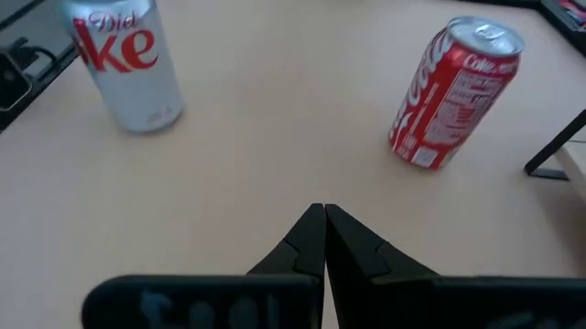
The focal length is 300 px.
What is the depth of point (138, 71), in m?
0.232
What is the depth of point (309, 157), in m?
0.285
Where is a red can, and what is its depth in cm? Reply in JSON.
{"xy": [455, 91], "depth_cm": 21.5}
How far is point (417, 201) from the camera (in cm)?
26.4
